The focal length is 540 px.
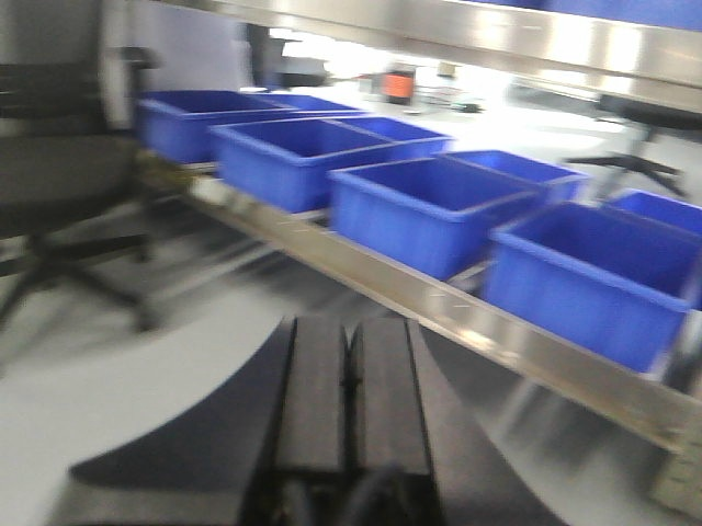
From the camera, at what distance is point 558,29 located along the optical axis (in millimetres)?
866

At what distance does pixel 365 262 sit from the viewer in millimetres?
1257

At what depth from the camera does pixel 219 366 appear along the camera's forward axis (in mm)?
1555

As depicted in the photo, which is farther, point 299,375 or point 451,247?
point 451,247

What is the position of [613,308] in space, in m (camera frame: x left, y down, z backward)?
(-0.463, 0.116, -0.920)

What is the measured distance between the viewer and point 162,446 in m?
0.072

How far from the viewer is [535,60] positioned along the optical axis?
0.891m

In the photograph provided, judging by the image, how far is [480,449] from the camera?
0.082 metres

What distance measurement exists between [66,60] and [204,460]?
205.0 cm

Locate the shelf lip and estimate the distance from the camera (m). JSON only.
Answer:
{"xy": [494, 330], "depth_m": 1.086}

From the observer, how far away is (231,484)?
0.065 meters

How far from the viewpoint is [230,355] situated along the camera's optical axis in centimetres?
160.5

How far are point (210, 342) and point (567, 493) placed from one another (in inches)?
40.79

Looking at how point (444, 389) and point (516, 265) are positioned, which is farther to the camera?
point (516, 265)

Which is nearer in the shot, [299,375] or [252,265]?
[299,375]

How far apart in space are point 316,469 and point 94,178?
62.39 inches

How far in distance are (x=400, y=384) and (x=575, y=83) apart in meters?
0.906

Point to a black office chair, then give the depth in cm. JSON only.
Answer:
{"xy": [55, 186], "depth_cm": 142.6}

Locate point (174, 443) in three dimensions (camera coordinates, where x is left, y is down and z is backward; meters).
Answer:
(0.022, 0.027, -0.073)
